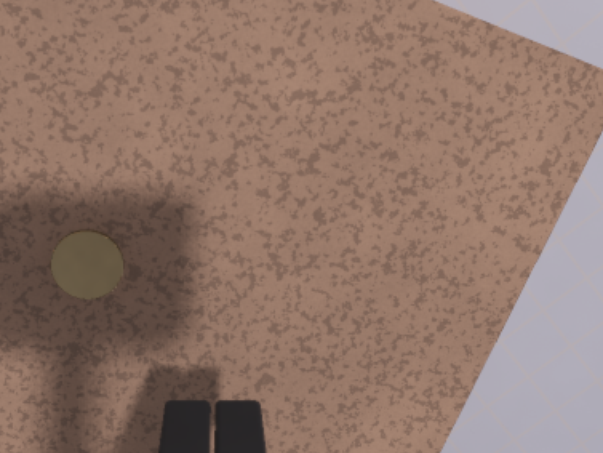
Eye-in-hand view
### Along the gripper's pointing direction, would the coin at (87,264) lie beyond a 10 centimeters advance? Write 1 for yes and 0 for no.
0

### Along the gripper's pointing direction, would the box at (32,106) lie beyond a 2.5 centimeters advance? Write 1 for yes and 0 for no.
1

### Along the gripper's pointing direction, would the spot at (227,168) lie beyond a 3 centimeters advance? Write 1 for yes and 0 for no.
1

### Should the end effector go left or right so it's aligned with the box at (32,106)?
It's left for the box at (32,106).

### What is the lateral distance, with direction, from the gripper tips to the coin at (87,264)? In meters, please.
I'd say 0.033 meters left.

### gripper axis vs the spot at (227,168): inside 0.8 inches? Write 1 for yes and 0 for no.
0

